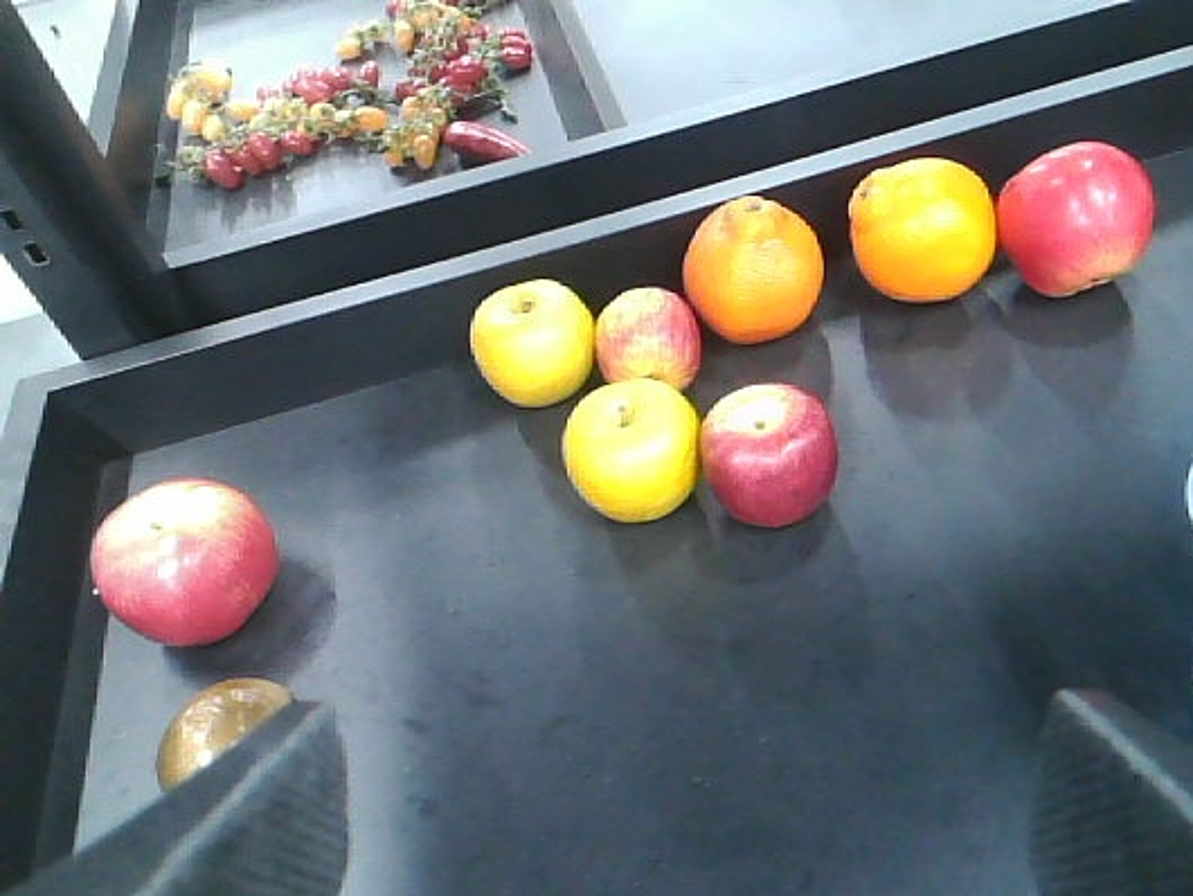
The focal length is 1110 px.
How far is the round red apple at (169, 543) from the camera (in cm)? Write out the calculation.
Actual span ≈ 9.3 cm
Edge pixels: (126, 500), (247, 621)
Apparent span = sqrt((247 - 126)^2 + (621 - 500)^2) = 171 px
Depth = focal length * actual span / apparent span = 1110 * 9.3 / 171 = 60.4 cm
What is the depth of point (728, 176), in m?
0.870
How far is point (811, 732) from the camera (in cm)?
55.1
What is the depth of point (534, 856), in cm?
52.9
